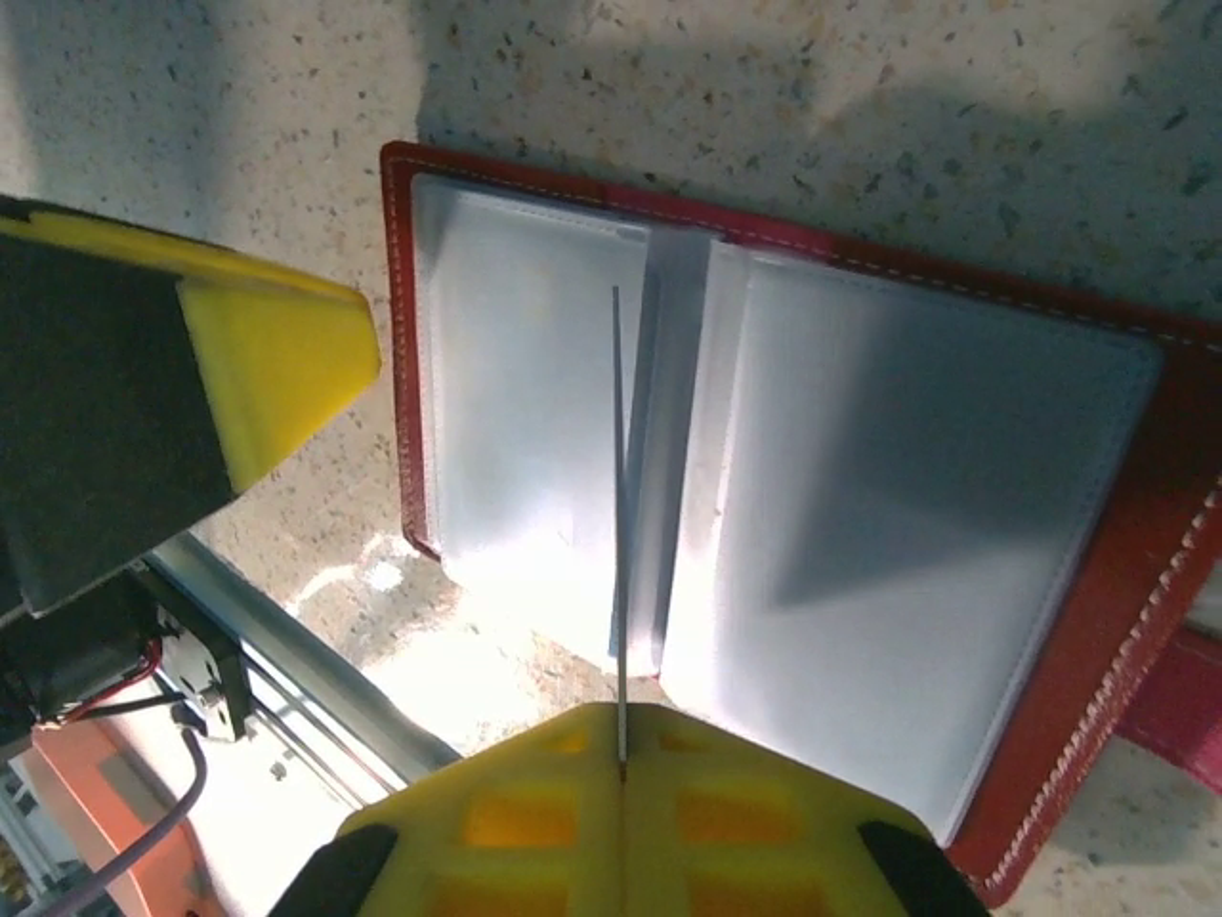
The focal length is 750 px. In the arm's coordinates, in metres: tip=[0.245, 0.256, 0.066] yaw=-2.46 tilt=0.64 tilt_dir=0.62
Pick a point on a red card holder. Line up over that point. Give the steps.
Red card holder: pixel (1156, 543)
Going straight down, the gripper lands at: (791, 574)
Gap right in the image ≈ 0.047 m
Gap up in the image ≈ 0.022 m
Image right, in the arm's axes = (cos(yaw), sin(yaw)) = (cos(-2.46), sin(-2.46)) = (-0.777, -0.630)
Image up, in the arm's axes = (-sin(yaw), cos(yaw)) = (0.630, -0.777)
Move = gap right * image right + gap up * image up = 0.047 * (-0.777, -0.630) + 0.022 * (0.630, -0.777) = (-0.023, -0.047) m
Target = tip + move = (0.245, 0.256) + (-0.023, -0.047) = (0.222, 0.209) m
Length of the move = sqrt((-0.023)^2 + (-0.047)^2) = 0.052 m
Lined up before moving (within 0.02 m)? 0.052 >= 0.02, so no
